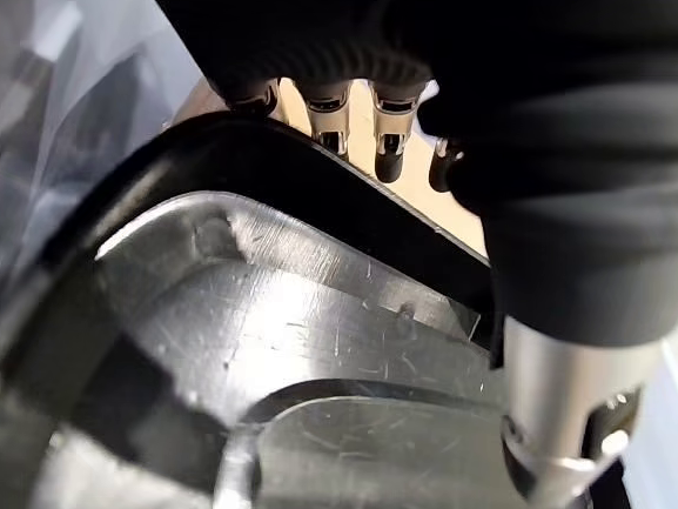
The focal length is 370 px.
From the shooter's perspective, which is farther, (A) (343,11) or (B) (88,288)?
(B) (88,288)

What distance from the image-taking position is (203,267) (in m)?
0.143

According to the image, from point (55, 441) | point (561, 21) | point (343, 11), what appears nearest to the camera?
point (561, 21)

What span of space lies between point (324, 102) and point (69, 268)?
10.3 cm

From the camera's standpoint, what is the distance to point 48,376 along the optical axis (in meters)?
0.091

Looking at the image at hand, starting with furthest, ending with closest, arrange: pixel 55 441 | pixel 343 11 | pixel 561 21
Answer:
pixel 55 441 → pixel 343 11 → pixel 561 21

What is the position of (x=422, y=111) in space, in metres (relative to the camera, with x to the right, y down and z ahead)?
(0.016, -0.028, 0.073)

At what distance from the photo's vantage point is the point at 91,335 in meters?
0.104

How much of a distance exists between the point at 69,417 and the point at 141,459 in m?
0.028

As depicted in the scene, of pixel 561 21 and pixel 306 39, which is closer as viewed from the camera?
pixel 561 21

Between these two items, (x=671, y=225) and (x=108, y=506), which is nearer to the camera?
(x=671, y=225)

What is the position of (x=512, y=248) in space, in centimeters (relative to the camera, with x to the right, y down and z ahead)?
(3.1, -0.1, 6.4)

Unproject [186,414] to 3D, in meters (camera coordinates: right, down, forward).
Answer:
(-0.056, 0.059, 0.135)

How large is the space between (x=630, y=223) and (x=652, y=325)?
0.065ft

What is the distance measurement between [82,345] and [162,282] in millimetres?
34

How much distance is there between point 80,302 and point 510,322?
10.4 centimetres

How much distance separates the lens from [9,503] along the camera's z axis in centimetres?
8.4

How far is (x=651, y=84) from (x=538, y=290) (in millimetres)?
33

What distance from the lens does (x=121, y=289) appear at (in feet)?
0.378

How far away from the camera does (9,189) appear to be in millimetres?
150

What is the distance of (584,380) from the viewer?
66 mm

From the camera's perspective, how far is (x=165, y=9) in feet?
0.267

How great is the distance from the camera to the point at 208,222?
0.458 feet
